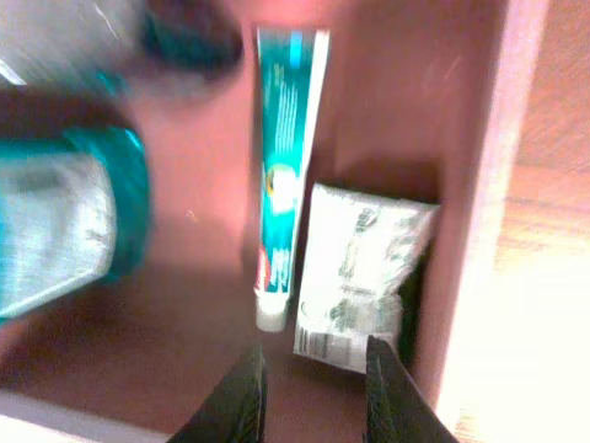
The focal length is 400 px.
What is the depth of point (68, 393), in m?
0.180
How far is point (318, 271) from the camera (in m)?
0.184
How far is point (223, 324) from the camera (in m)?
0.232
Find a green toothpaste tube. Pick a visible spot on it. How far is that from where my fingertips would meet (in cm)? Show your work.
Where the fingertips would meet: at (298, 366), depth ≈ 9.5 cm
Green toothpaste tube: at (293, 49), depth ≈ 18.8 cm
Forward = object depth − fingertip depth = 18.8 − 9.5 = 9.3 cm
Right of the fingertips ≈ -0.3 cm
Down from the fingertips ≈ -11.5 cm
Straight-line distance = √(forward² + right² + down²) = √(9.3² + (-0.3)² + (-11.5)²) = 14.8 cm
